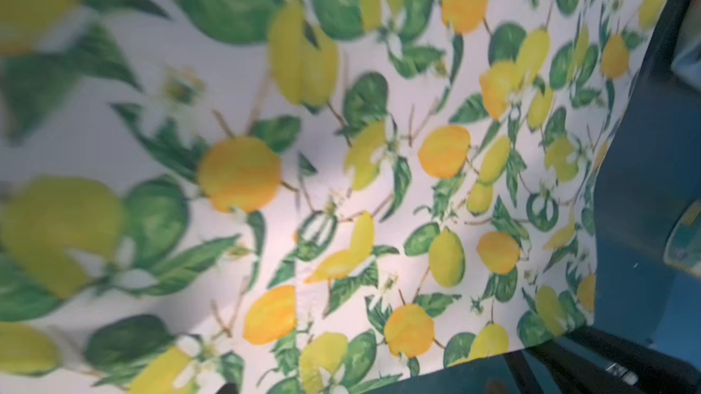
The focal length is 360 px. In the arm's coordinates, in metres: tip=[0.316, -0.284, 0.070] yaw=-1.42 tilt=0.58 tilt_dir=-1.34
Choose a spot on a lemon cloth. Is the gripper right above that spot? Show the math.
Lemon cloth: at (246, 84)
Going straight down, the gripper lands at: (299, 278)
Offset right in the picture ~ -0.009 m
Offset up in the picture ~ 0.065 m
Picture right, in the arm's axes = (cos(yaw), sin(yaw)) = (cos(-1.42), sin(-1.42)) = (0.150, -0.989)
Picture up, in the arm's axes = (-sin(yaw), cos(yaw)) = (0.989, 0.150)
Move = offset right * picture right + offset up * picture up = -0.009 * (0.150, -0.989) + 0.065 * (0.989, 0.150) = (0.063, 0.019) m
New position = tip + move = (0.316, -0.284) + (0.063, 0.019) = (0.379, -0.265) m
Length of the move = sqrt(0.063**2 + 0.019**2) = 0.066 m
Lined up (within 0.02 m)? 0.066 >= 0.02, so no
